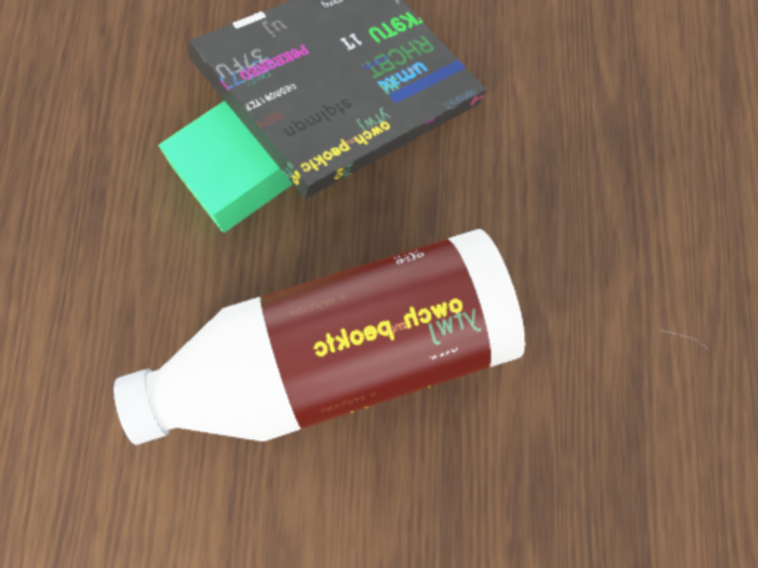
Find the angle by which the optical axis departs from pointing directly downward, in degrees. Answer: 16
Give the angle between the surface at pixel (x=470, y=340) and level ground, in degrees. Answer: 43
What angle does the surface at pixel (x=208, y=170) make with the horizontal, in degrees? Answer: 0
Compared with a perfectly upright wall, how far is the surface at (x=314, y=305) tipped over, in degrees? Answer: 65
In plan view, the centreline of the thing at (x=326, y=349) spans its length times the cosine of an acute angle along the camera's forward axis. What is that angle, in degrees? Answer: 73
